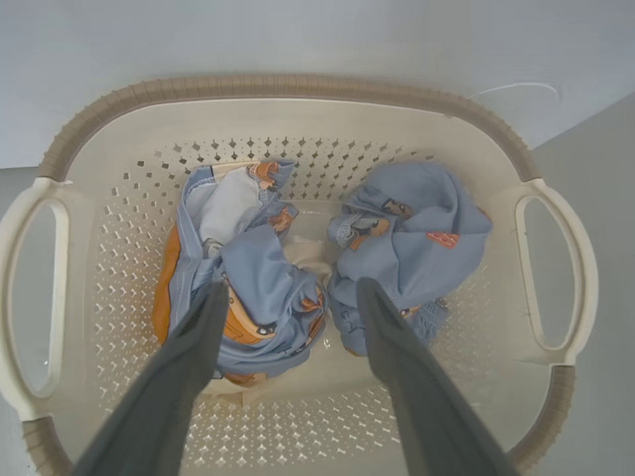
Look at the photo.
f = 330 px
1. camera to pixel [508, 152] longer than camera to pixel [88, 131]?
yes
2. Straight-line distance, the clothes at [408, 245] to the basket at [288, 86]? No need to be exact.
about 118 mm
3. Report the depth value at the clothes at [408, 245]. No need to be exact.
about 205 mm
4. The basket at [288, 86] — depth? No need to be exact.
about 183 mm
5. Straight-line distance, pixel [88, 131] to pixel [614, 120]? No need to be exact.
about 535 mm
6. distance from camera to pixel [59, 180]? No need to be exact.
about 155 mm
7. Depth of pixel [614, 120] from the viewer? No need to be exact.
about 390 mm
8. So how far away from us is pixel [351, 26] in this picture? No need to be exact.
about 152 mm
